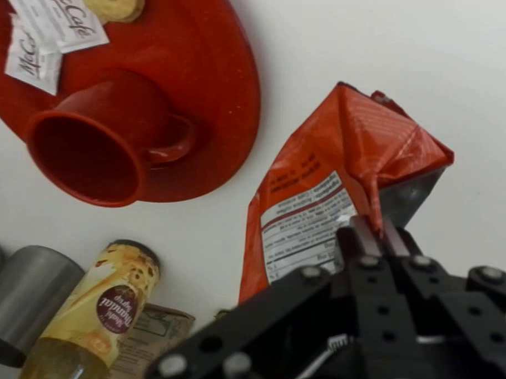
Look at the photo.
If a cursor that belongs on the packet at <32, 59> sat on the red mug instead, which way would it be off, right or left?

right

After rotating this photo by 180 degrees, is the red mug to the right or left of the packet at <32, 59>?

left

